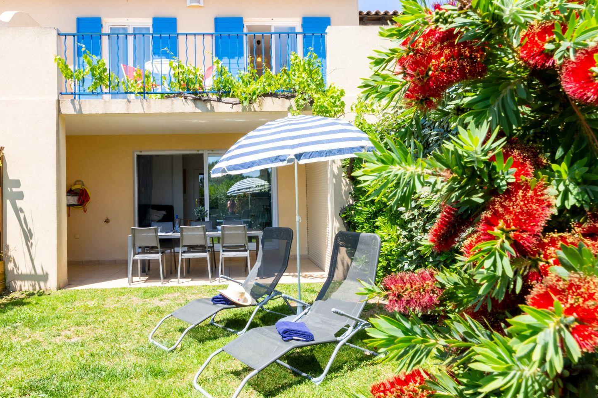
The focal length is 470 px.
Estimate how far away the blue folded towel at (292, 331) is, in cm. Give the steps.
Edges: (277, 331), (310, 331)
True span ~ 27.9 cm
Span in pixels = 310 - 277 = 33 px
Distance from the camera = focal length * true span / span in pixels = 470 * 27.9 / 33 = 397.4 cm
